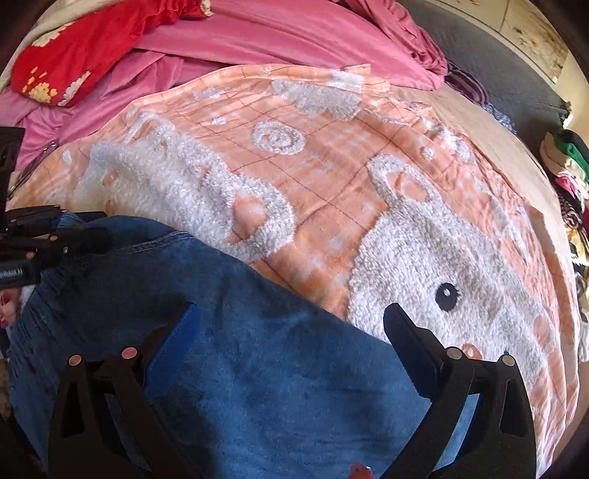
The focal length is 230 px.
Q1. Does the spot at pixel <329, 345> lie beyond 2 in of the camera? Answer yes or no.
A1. yes

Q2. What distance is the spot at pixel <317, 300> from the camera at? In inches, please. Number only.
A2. 5.4

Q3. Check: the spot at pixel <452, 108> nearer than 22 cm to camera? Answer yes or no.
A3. no

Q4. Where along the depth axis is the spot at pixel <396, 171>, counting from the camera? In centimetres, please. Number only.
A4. 22.4

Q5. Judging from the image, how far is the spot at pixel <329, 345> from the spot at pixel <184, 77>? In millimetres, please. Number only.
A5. 456

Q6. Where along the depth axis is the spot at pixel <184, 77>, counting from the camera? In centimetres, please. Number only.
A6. 29.6

